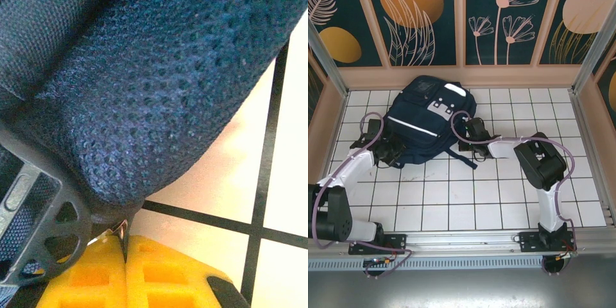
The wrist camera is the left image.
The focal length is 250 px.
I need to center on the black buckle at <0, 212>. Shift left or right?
left
